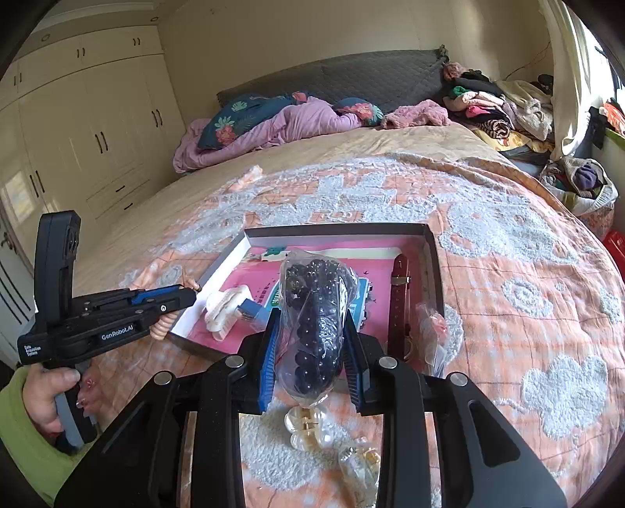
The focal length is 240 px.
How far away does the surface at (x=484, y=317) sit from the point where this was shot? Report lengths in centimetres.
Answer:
20.1 centimetres
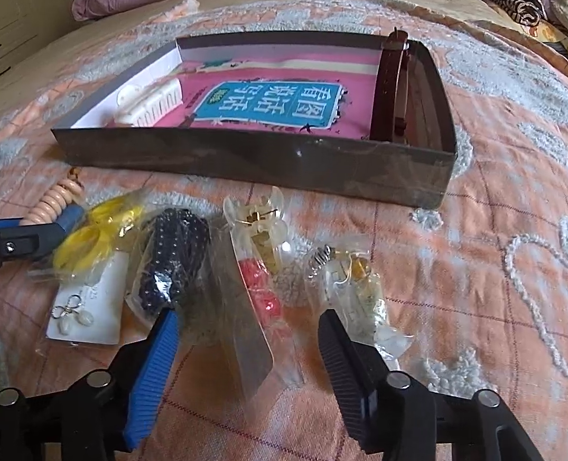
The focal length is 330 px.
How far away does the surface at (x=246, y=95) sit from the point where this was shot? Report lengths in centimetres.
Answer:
27.4 centimetres
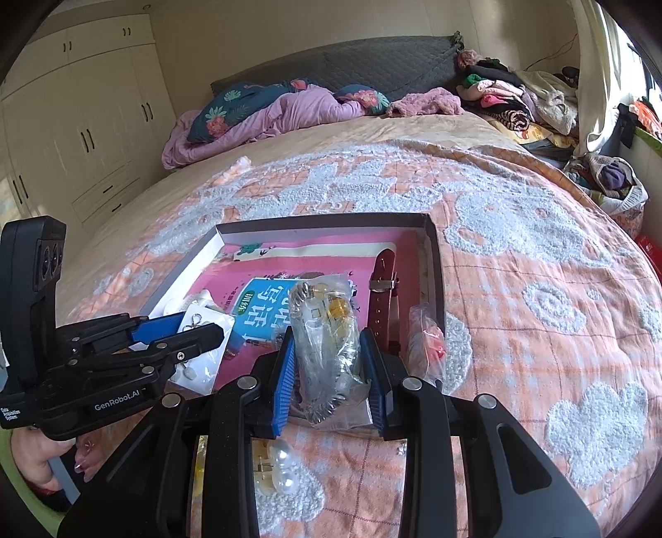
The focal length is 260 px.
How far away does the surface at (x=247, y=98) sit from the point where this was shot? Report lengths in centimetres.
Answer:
122.3 centimetres
